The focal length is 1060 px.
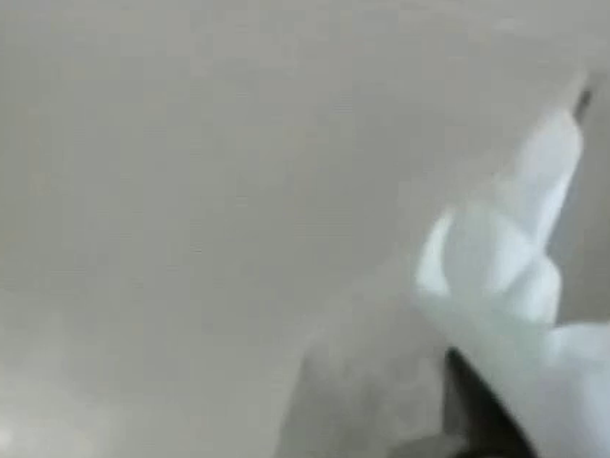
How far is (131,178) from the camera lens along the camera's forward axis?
16.9cm

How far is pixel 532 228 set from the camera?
0.522ft

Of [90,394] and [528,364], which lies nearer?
[528,364]

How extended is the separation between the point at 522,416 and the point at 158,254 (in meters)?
0.065

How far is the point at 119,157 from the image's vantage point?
16.8cm

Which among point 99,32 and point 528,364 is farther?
point 99,32

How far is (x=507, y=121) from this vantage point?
0.166m

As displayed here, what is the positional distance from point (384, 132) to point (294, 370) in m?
0.042

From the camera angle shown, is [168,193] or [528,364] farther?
[168,193]

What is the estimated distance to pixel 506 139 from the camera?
0.166 m

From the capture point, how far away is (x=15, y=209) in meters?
0.171

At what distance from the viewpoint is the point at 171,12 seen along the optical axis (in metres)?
0.163

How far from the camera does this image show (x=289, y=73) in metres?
0.165

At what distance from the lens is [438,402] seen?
0.167m

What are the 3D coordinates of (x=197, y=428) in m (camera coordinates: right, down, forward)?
(-0.018, 0.034, 0.179)

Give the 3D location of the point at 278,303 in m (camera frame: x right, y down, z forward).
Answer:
(-0.004, 0.012, 0.173)

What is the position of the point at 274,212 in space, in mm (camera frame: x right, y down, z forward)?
(-5, -3, 170)

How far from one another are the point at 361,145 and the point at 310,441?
4.9 centimetres

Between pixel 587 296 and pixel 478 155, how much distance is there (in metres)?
0.029

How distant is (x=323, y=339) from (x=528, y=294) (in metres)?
0.038
